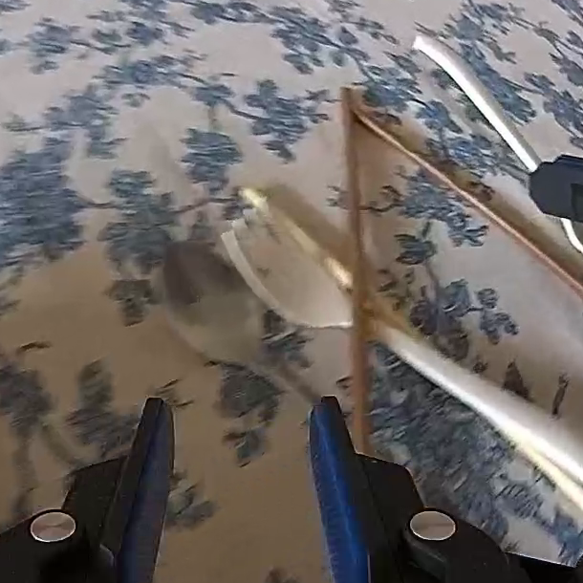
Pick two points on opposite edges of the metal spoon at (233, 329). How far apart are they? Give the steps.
True size: about 2.6 cm
Edge pixels: (201, 354), (262, 308)
Size in the image = sqrt((262 - 201)^2 + (354 - 308)^2) = 76 px
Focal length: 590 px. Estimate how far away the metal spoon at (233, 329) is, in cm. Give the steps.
Depth = focal length * true size / size in the image = 590 * 2.6 / 76 = 20.2 cm
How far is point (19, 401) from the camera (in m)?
0.176
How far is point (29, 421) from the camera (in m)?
0.172
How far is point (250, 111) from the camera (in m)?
0.261
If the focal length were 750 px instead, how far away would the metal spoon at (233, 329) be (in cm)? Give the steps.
Depth = focal length * true size / size in the image = 750 * 2.6 / 76 = 25.7 cm
